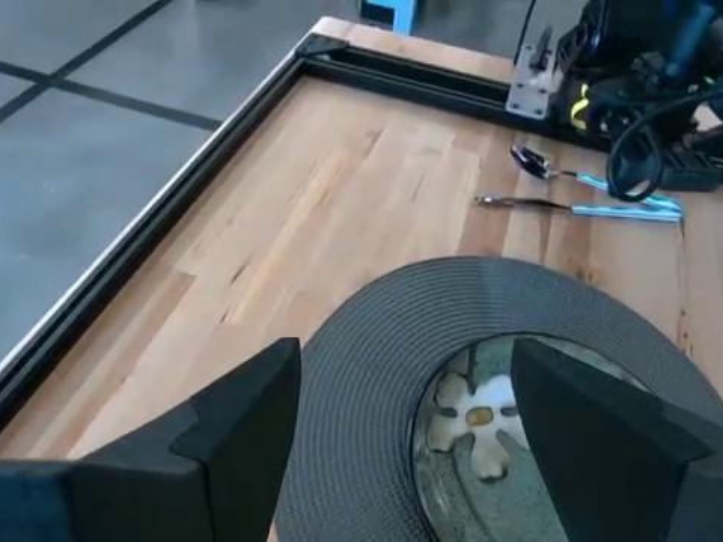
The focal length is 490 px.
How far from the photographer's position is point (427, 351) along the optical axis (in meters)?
0.418

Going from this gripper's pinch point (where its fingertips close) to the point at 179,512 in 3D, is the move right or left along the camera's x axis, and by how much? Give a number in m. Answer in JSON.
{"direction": "left", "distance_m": 0.030}

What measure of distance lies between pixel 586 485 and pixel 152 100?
2.199m

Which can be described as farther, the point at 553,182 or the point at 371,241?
the point at 553,182

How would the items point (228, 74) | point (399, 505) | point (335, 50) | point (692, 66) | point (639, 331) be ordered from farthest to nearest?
point (228, 74) > point (335, 50) > point (639, 331) > point (692, 66) > point (399, 505)

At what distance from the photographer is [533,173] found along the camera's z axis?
0.581 metres

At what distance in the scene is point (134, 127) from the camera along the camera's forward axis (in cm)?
183.8

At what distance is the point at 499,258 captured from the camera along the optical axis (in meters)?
0.491

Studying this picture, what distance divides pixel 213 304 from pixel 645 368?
0.384 m

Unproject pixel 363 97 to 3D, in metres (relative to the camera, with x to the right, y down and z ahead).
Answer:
(0.003, -0.236, 0.664)

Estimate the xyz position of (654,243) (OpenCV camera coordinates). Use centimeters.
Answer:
(31.8, -3.0, 52.6)

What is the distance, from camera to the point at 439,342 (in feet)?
1.391

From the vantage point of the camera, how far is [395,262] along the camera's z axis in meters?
0.482

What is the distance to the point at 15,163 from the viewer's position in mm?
1676

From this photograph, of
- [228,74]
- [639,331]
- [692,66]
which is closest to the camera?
[692,66]

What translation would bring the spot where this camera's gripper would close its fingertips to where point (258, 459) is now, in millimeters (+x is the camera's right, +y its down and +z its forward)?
(-26, 10, -32)

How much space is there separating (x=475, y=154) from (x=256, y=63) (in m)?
1.859

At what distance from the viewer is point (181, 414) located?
0.069 m

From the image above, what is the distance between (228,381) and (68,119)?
2161mm

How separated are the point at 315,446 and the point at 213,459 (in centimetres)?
32.0

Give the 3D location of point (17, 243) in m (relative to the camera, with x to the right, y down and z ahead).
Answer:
(-1.039, -0.084, 1.457)

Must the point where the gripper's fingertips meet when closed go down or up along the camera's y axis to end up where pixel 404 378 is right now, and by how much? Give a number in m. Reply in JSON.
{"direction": "down", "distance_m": 0.068}

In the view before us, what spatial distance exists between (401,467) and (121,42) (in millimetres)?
2495

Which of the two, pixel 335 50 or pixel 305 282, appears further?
pixel 335 50

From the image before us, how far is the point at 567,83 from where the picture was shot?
608mm

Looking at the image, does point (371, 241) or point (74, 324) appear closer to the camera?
point (74, 324)

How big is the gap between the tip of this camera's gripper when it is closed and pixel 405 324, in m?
0.327
